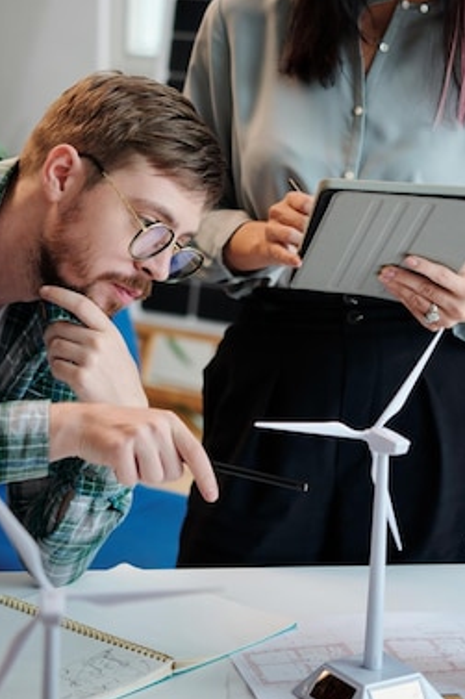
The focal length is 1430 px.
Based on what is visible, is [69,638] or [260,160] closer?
[69,638]

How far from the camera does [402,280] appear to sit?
1.79m

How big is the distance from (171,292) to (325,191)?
2.75m

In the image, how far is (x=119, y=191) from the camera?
1632 millimetres

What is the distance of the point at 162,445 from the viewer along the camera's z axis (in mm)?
1442

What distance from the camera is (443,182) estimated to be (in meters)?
1.91

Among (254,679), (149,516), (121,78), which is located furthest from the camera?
(149,516)

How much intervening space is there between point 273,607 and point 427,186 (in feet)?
1.64

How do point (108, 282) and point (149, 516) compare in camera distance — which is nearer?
point (108, 282)

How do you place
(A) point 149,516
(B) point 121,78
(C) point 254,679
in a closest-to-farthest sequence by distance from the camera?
(C) point 254,679 → (B) point 121,78 → (A) point 149,516

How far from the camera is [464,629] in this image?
158 cm

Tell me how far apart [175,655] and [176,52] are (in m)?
2.88

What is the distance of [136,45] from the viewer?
4.71 metres

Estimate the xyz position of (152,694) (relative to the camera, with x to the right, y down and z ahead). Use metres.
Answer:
(-0.08, 0.33, 1.41)

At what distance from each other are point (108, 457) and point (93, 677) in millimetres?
215

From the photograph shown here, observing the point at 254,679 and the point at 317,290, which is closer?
the point at 254,679

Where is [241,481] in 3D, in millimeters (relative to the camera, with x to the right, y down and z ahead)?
(12, 173, 1895)

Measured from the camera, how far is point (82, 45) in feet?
15.1

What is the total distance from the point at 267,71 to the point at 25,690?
3.16 feet

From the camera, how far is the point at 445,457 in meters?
1.91

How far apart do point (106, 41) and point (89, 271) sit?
3.09 m

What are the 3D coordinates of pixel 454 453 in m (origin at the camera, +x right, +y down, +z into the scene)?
(0.30, 0.14, 1.93)

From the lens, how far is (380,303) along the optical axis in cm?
191
